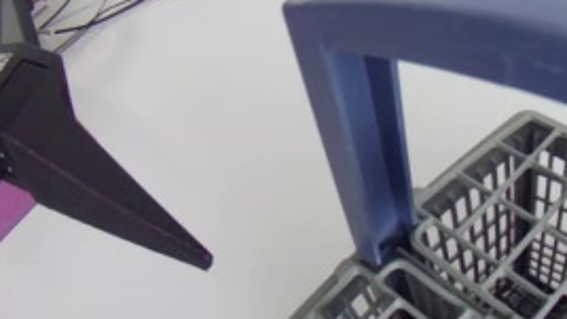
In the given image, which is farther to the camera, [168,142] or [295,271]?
[168,142]

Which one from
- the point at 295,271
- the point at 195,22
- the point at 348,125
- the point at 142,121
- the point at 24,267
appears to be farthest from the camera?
the point at 195,22

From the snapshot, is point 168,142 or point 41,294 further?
point 168,142

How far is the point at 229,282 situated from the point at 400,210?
0.667 feet

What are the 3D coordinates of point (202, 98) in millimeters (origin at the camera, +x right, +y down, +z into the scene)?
(-82, -62, 477)

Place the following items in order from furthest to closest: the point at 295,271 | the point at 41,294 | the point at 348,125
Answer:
the point at 41,294 → the point at 295,271 → the point at 348,125

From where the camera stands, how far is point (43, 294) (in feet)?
1.203

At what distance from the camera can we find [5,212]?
477 mm

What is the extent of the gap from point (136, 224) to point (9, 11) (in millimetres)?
695

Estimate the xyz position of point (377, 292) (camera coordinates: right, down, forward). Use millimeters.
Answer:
(26, 38, 131)

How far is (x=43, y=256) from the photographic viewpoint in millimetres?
401

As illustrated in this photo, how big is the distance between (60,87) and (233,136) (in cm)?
27.2

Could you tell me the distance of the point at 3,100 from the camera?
0.460 ft

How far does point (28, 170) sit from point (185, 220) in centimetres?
22.3

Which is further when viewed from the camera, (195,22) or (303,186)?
(195,22)

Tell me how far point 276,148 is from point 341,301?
0.836 feet

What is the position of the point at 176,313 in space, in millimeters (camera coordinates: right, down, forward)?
(-72, 100, 302)

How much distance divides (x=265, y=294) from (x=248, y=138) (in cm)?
15.2

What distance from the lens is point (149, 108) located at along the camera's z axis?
504 mm

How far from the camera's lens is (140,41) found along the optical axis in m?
0.653

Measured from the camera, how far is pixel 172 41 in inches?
23.97

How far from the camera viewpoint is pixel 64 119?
13.8cm

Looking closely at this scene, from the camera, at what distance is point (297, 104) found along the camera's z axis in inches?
16.17
